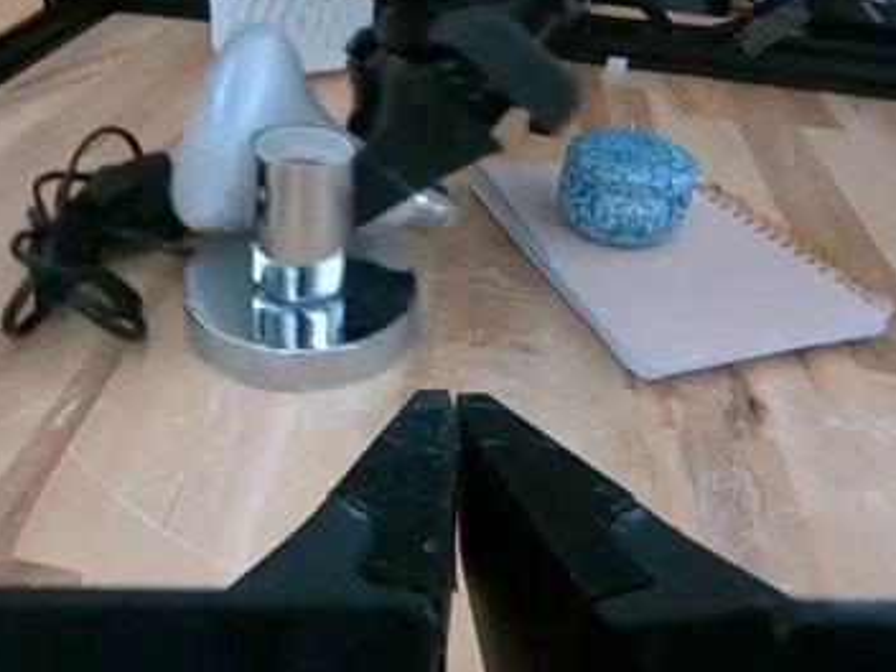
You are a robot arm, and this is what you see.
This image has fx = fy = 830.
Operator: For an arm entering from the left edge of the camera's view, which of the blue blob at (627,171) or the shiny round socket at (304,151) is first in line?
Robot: the shiny round socket
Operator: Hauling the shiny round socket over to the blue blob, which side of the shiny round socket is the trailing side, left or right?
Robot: left
